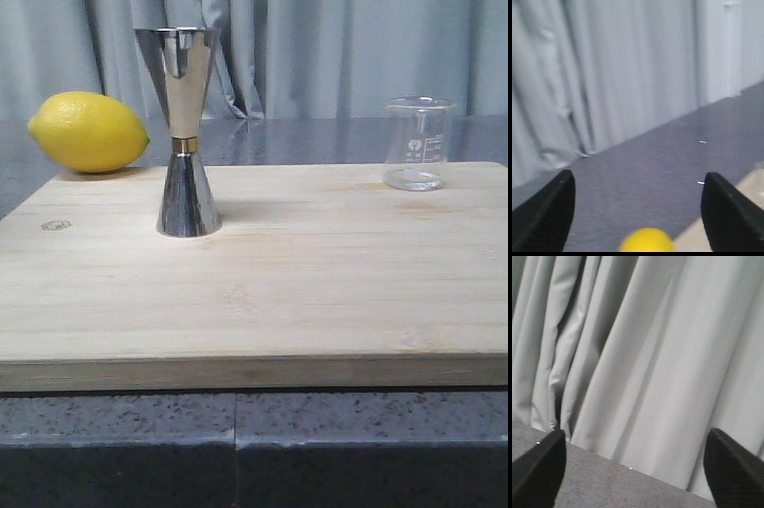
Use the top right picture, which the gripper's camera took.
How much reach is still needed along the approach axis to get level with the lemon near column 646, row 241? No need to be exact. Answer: 0.14 metres.
